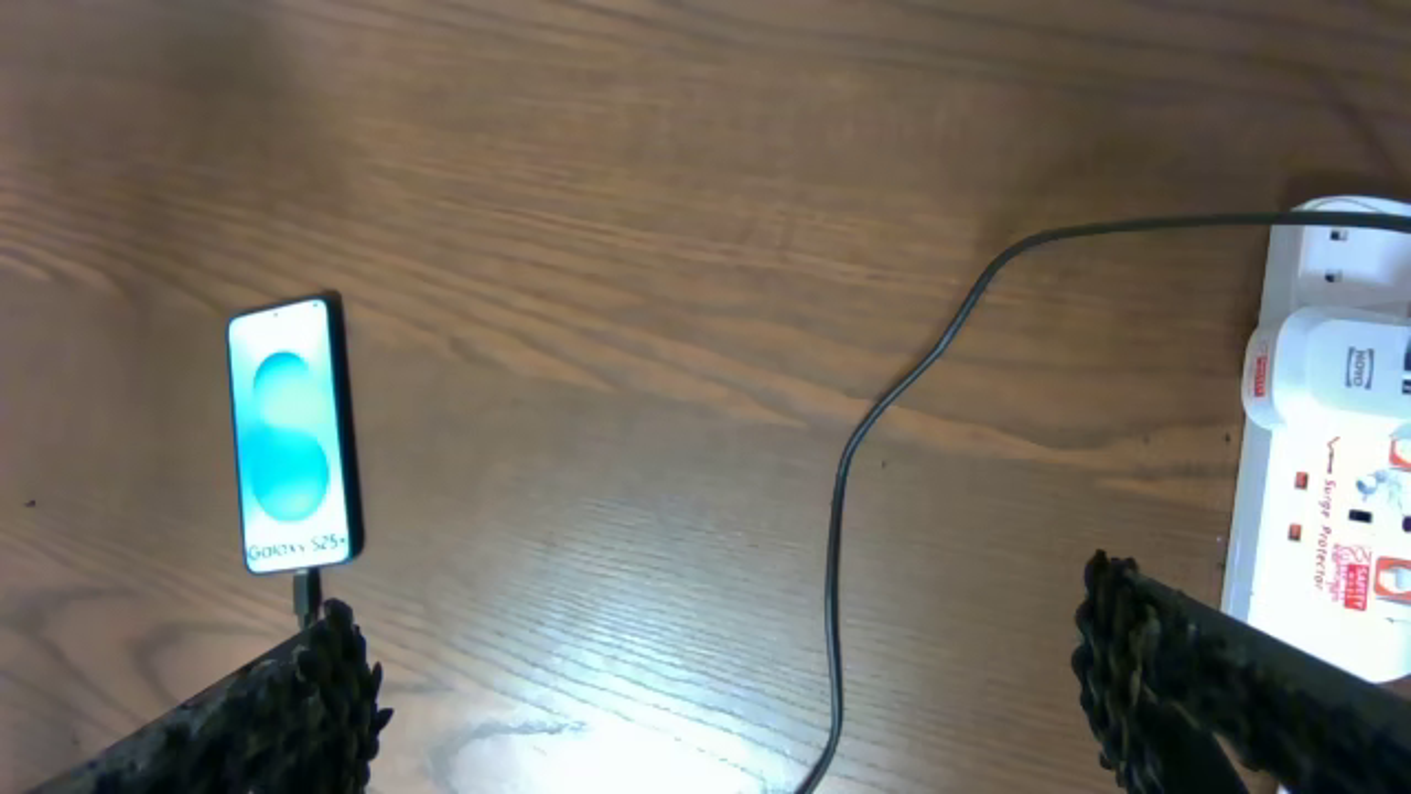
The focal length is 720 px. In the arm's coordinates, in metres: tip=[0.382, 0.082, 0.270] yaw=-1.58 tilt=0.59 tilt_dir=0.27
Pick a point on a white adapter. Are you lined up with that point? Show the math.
White adapter: at (1352, 362)
Going straight down, the gripper lands at: (800, 534)
Error right in the picture ≈ 0.214 m
Error up in the picture ≈ 0.072 m
Picture right, in the arm's axes = (cos(yaw), sin(yaw)) = (cos(-1.58), sin(-1.58)) = (-0.009, -1.000)
Picture up, in the arm's axes = (-sin(yaw), cos(yaw)) = (1.000, -0.009)
Move = error right × picture right + error up × picture up = 0.214 × (-0.009, -1.000) + 0.072 × (1.000, -0.009) = (0.070, -0.215) m
Goal = tip + move = (0.382, 0.082) + (0.070, -0.215) = (0.452, -0.133) m
Length of the move = √(0.070² + (-0.215)²) = 0.226 m
Lined up (within 0.02 m)? 0.226 ≥ 0.02, so no
